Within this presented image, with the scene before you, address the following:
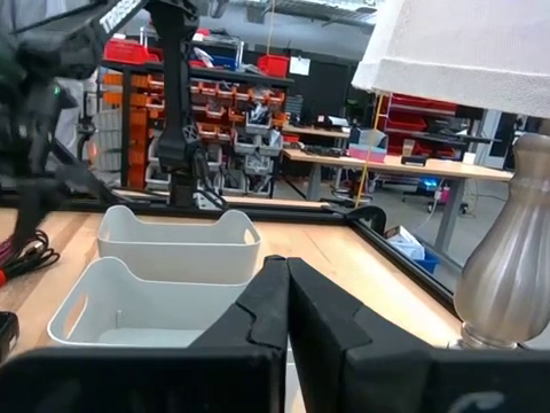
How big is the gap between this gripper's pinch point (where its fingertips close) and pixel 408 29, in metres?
0.139

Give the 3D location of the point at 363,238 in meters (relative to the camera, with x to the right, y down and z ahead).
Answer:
(0.171, 0.062, 0.741)

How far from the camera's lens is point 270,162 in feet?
7.367

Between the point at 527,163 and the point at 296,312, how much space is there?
0.225 metres

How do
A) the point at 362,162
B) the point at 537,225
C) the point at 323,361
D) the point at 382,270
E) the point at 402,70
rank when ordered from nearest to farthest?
1. the point at 323,361
2. the point at 402,70
3. the point at 537,225
4. the point at 382,270
5. the point at 362,162

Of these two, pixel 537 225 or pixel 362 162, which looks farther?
pixel 362 162

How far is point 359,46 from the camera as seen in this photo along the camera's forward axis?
401.3 centimetres

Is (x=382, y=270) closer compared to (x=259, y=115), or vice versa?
(x=382, y=270)

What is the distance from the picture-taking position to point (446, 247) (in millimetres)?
2761

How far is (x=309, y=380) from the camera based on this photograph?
0.254ft

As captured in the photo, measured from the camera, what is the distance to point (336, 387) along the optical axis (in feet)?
0.201

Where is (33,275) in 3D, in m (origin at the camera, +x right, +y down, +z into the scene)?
(-0.299, 0.086, 0.437)

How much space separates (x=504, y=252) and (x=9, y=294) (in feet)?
1.558

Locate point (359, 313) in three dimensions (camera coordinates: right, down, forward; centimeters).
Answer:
(1.5, 2.0, 7.0)

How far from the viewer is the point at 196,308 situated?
0.371 metres

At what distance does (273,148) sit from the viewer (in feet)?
6.981

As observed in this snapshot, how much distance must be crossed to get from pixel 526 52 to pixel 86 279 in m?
0.338

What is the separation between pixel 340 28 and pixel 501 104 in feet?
14.091

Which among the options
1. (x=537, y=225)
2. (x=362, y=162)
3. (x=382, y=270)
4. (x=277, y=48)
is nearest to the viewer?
(x=537, y=225)

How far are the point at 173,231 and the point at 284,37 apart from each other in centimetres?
382.5

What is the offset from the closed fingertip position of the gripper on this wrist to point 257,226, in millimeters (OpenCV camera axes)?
(-38, 20, 608)

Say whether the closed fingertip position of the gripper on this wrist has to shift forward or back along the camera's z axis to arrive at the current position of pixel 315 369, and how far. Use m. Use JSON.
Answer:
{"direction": "back", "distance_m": 0.036}

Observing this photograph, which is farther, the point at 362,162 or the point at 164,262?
the point at 362,162

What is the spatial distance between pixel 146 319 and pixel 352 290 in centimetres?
28.6

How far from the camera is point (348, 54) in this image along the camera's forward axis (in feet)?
13.080

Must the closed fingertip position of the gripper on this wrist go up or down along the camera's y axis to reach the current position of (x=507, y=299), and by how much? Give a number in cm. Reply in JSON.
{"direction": "down", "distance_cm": 4.2}

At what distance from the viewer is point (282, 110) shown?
216.1 centimetres
